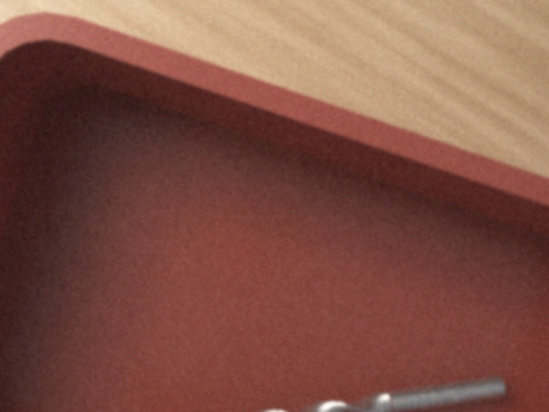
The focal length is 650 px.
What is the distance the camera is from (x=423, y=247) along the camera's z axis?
0.18 metres

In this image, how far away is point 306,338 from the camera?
177 millimetres

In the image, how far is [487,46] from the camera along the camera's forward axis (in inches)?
7.38

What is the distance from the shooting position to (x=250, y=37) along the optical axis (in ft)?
0.60

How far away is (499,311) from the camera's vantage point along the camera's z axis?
0.18 metres

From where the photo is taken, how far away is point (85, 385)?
6.81 inches

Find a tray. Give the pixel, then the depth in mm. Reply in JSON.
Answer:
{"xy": [244, 286], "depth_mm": 177}
